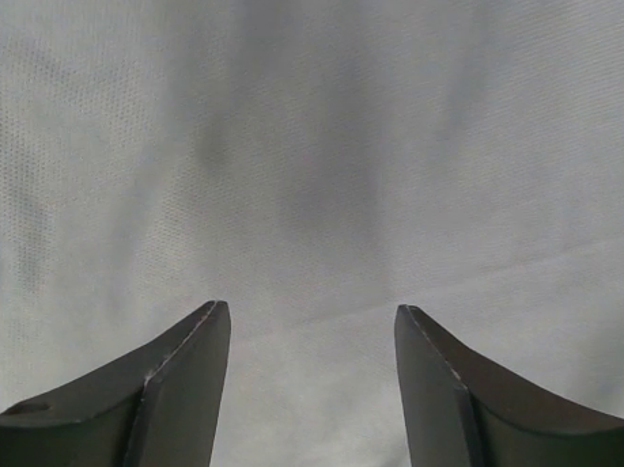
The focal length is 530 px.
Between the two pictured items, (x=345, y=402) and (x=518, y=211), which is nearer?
(x=518, y=211)

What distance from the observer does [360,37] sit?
0.491 feet

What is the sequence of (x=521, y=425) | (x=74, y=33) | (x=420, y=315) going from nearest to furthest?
(x=521, y=425), (x=420, y=315), (x=74, y=33)

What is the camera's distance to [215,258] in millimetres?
182

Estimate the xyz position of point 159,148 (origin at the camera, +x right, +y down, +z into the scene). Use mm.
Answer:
(-47, -26, 167)

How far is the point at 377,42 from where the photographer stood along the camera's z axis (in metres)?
0.150

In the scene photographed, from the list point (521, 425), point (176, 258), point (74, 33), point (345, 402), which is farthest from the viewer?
point (345, 402)

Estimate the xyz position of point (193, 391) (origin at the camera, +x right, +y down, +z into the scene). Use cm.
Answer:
(-2.4, 3.2, 10.8)

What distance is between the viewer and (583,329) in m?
0.185

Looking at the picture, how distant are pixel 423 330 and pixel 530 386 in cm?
3.3

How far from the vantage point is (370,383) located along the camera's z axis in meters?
0.200

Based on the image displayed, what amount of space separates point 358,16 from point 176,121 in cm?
6.2

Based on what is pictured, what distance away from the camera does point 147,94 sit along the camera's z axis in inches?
6.32

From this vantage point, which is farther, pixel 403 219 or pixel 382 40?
pixel 403 219

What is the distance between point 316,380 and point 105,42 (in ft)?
0.443

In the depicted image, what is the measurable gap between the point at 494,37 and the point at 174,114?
0.311ft

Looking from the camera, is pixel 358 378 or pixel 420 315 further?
pixel 358 378

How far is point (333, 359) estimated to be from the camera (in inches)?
7.74

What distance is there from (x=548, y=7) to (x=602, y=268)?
8.5cm

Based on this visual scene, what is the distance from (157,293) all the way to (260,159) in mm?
64

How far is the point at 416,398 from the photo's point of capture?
4.52 inches

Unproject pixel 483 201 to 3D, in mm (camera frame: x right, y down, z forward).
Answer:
(54, -10, 167)

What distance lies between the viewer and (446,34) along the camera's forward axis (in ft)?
0.485
